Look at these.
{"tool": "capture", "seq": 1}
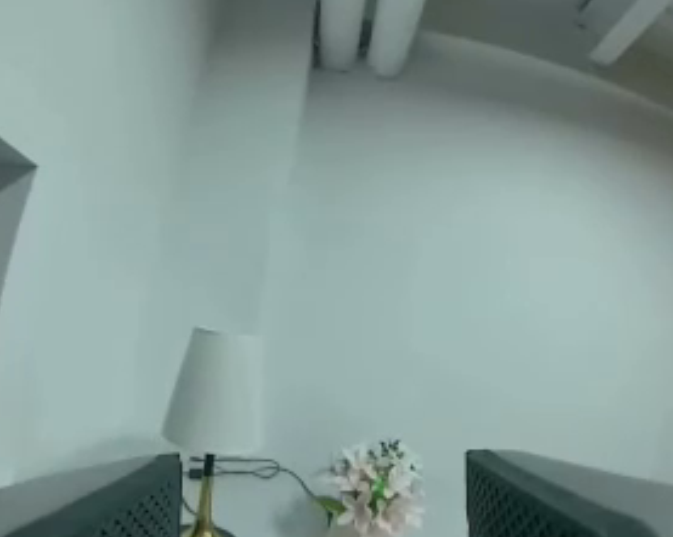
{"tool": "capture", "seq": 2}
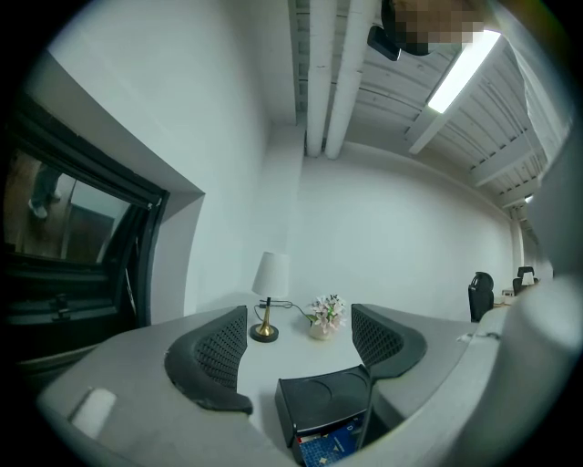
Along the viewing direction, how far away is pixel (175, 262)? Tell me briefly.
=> 0.55 meters, roughly.
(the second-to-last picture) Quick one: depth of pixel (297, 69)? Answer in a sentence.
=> It's roughly 1.29 meters from the lens.
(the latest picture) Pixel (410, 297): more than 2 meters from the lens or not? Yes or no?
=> no
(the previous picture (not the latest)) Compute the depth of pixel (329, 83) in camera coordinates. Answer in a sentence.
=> I'd say 1.47 meters.
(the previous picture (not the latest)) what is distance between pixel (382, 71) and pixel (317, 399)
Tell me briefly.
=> Close to 1.35 meters.
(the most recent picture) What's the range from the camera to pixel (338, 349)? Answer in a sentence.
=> Its depth is about 0.47 meters.
